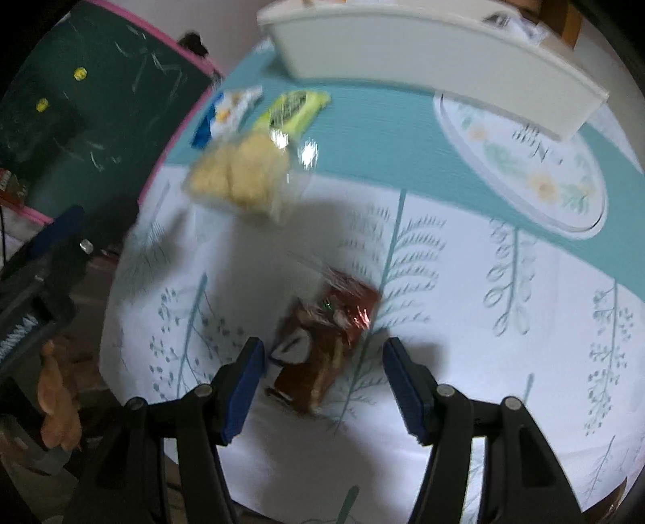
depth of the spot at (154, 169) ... 407 mm
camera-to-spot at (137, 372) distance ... 154 mm
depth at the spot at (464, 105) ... 151 mm
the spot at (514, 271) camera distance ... 117 mm
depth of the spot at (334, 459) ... 114 mm
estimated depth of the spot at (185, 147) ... 202 mm
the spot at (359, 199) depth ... 148 mm
